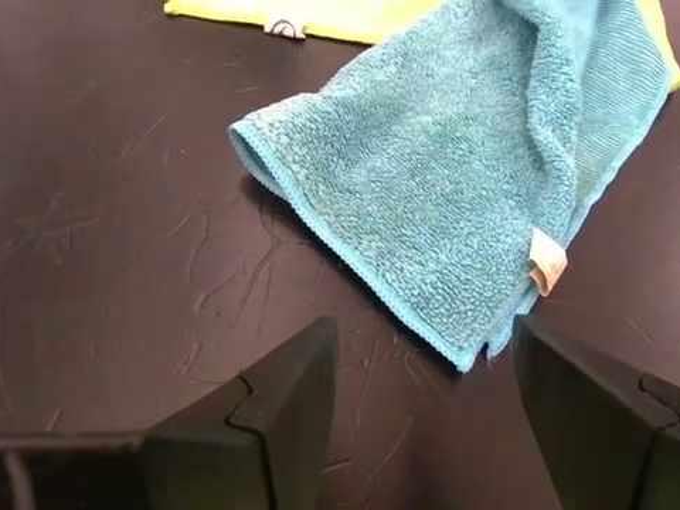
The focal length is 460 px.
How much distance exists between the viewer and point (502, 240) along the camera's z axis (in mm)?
192

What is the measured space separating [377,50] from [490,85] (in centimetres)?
6.2

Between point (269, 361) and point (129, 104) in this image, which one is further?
point (129, 104)

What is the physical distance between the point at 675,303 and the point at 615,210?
5.2 centimetres

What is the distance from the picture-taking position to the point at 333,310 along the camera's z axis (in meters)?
0.180

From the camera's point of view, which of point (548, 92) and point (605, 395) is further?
point (548, 92)

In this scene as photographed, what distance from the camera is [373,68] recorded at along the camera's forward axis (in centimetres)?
22.2

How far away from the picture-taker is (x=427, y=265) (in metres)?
0.184

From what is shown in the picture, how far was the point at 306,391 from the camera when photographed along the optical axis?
77mm

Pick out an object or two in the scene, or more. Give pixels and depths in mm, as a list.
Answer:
- turquoise towel (468, 170): 209 mm

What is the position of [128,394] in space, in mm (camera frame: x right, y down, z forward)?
(-71, 47, 161)

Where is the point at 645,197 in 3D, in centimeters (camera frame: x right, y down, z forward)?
(15.5, -2.9, 21.8)

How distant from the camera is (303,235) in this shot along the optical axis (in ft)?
0.642

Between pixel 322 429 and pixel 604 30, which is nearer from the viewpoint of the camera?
pixel 322 429

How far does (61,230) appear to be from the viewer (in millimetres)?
191

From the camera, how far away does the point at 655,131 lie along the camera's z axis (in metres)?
0.243

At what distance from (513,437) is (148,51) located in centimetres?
24.9

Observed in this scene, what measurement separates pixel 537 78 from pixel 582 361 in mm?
193
